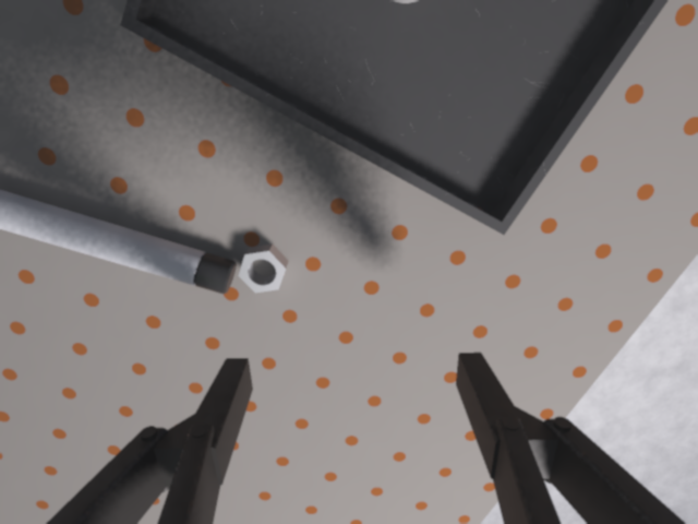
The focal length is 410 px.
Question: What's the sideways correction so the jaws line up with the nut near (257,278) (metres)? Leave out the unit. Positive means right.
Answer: -0.04

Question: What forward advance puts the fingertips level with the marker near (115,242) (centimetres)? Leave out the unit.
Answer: 3

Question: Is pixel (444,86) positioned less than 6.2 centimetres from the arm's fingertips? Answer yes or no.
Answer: no

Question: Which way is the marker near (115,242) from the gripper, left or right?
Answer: left

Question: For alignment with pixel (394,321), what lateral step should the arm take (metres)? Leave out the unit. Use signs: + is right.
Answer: 0.02

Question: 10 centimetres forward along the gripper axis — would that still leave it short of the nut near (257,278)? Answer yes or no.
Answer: no

